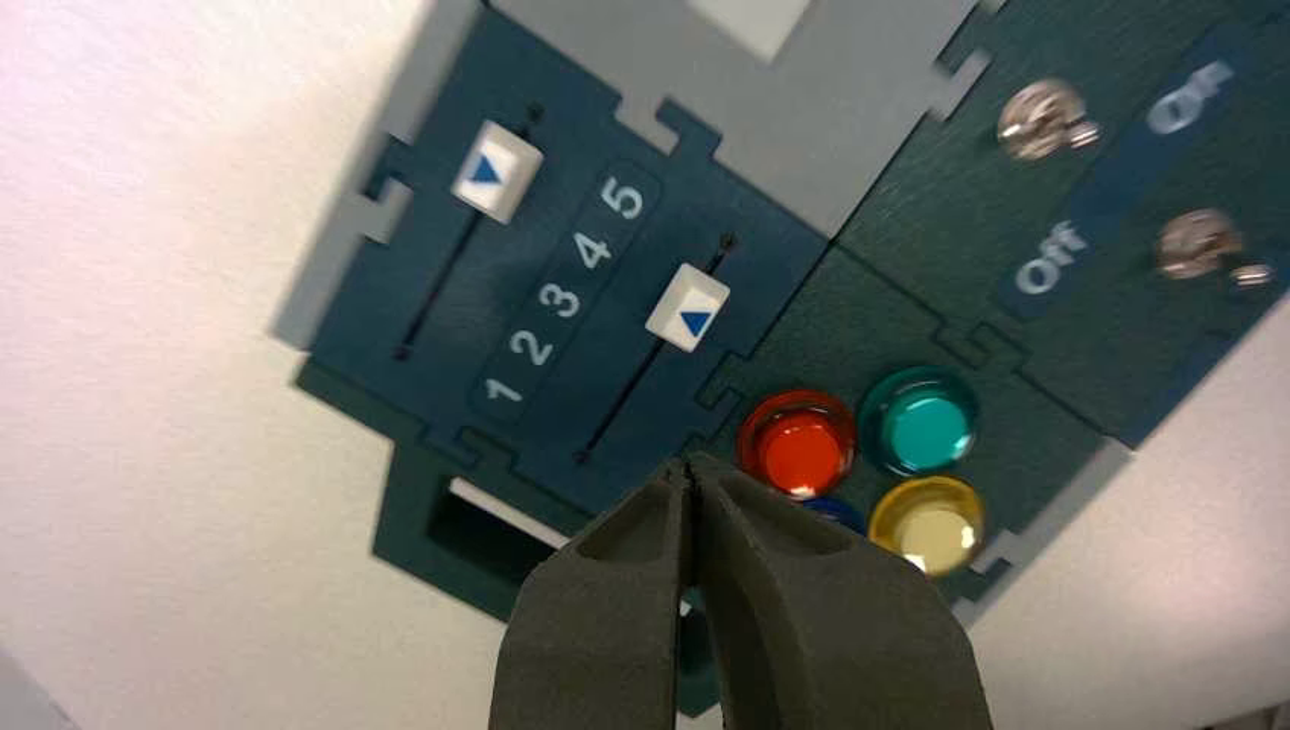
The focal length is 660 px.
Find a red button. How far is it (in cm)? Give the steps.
Pixel: (799, 429)
Endpoints: (751, 415), (849, 464)
Size in the image = √((849 - 751)² + (464 - 415)²) = 110 px
Physical size ≈ 2.9 cm
Distance from the camera = focal length · physical size / size in the image = 660 · 2.9 / 110 = 17.4 cm
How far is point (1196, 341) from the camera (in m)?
0.173
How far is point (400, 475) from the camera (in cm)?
18.4
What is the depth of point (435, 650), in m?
0.313
